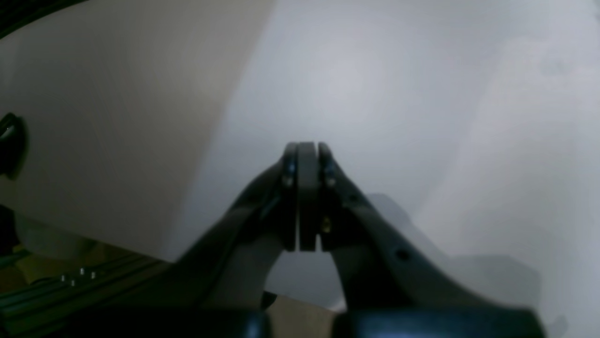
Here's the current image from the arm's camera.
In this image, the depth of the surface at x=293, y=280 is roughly 21 cm.
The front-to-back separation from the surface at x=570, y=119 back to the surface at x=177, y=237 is 12 cm.
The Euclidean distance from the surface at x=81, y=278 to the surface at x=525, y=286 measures 61 cm.
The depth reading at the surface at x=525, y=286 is 15 cm.
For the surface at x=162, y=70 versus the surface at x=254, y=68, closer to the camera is the surface at x=254, y=68.
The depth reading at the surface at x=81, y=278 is 44 cm.
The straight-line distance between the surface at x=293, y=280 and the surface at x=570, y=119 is 22 cm.
